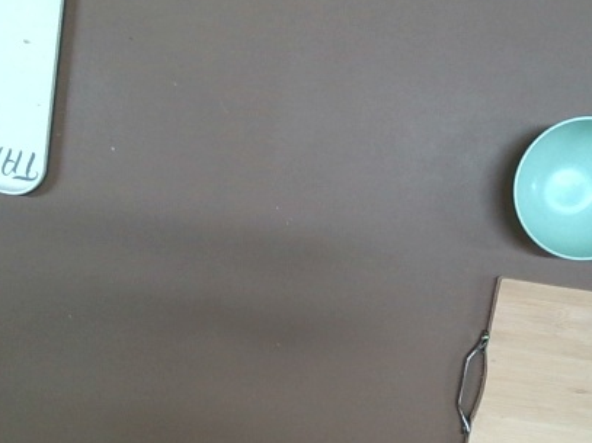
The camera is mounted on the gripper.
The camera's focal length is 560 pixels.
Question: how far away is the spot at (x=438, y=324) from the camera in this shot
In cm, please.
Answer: about 58 cm

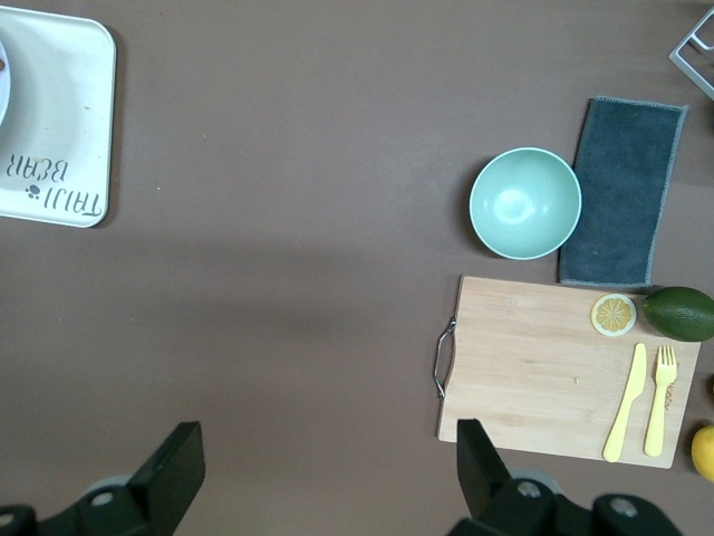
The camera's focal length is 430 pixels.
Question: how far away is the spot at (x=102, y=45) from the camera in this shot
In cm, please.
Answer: about 56 cm

